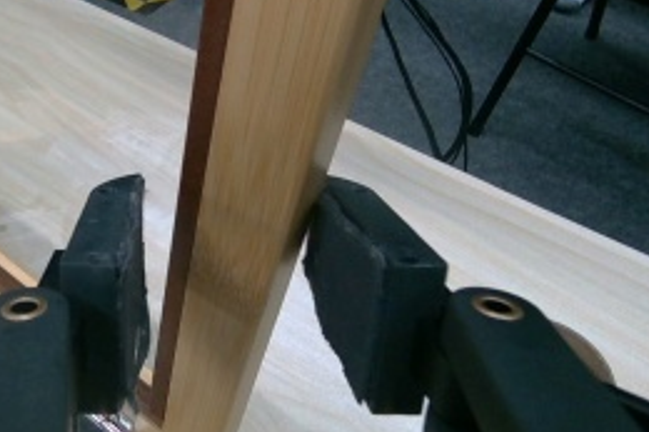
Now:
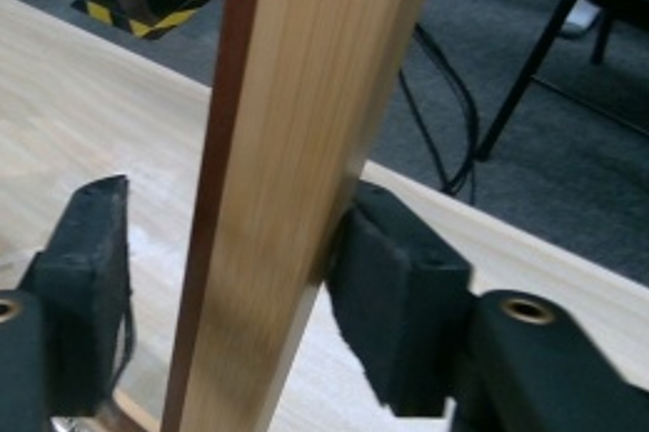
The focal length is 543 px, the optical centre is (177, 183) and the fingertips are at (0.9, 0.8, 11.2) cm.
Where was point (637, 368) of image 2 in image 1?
[618, 324]
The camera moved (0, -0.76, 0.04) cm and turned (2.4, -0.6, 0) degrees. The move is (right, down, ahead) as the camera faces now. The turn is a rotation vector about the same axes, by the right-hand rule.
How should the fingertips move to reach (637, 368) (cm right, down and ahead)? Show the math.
In image 1: (618, 324)
Lens distortion: small
Corrected for the turn = (618, 324) rotated by (-2.4, 0.6, 0) degrees = (633, 350)
Shift in y = 350 - 368 = -18 px
Pixels from centre = 350 - 183 = 167 px
Depth = (focal length · move down - pixels from centre · move ahead) / shift = (543 · (-0.76) - 167 · 0.04) / (-18) = (-412.68 - 6.68) / (-18) = -419.36 / (-18) = 23.3 cm
Right of the camera ≈ 20.0 cm
Down from the camera ≈ 8.0 cm
Offset = (right, down, depth) - fingertips = (20.0, 8.0, 23.3) - (0.9, 0.8, 11.2) = (19.1, 7.2, 12.1) cm
Is that point where the fingertips would close? no
